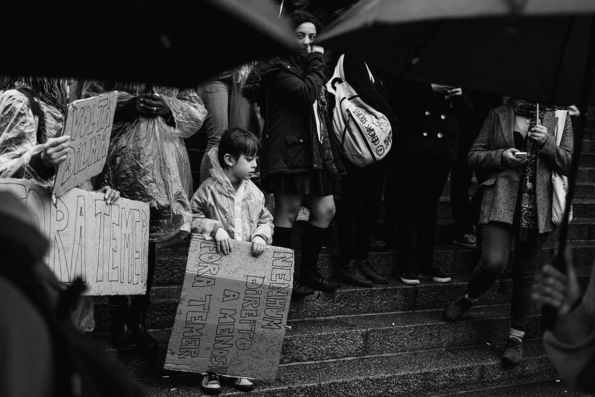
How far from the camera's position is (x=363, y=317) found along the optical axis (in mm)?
5402

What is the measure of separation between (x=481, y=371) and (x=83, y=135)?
349cm

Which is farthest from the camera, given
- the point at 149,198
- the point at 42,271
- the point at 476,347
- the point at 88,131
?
the point at 476,347

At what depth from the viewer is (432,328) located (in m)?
5.37

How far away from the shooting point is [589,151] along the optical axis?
30.0ft

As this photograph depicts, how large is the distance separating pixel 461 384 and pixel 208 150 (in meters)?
2.59

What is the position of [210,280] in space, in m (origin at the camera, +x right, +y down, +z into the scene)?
(-0.50, 0.47, 3.89)

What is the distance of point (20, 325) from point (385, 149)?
164 inches

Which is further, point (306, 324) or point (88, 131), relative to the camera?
point (306, 324)

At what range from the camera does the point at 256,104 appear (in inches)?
225

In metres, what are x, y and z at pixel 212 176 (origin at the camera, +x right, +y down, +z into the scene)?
(-0.53, -0.14, 4.22)

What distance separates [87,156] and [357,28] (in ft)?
6.18

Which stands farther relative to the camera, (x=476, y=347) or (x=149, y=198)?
(x=476, y=347)

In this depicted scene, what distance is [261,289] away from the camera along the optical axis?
4004mm

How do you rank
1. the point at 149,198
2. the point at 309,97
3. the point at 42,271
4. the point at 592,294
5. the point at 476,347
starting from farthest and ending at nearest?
1. the point at 476,347
2. the point at 309,97
3. the point at 149,198
4. the point at 592,294
5. the point at 42,271

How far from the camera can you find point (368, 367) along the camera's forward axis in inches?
190

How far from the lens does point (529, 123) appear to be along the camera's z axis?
5.08 metres

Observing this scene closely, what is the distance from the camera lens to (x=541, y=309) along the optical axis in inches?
83.5

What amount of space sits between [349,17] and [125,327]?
107 inches

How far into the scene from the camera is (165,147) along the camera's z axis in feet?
13.1

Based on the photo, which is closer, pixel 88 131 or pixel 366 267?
pixel 88 131

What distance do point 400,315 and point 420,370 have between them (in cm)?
70

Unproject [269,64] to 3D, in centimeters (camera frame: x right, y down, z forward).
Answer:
(-19, -91, 466)
